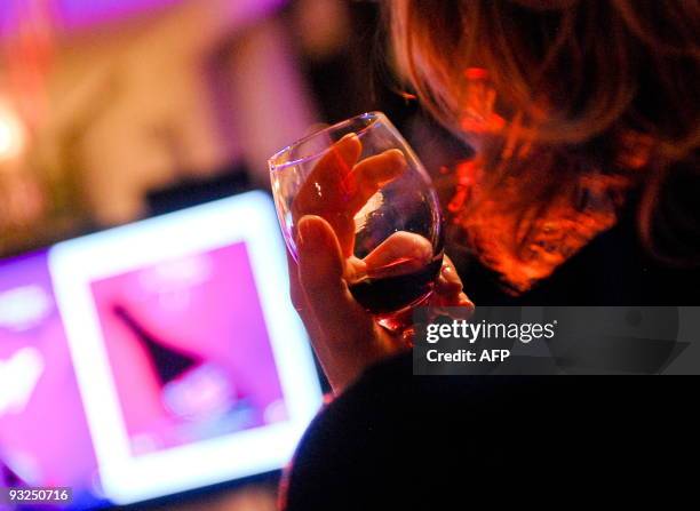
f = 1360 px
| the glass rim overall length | 6.3 cm |
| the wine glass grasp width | 7.6 cm |
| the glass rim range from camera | 66.7 cm |
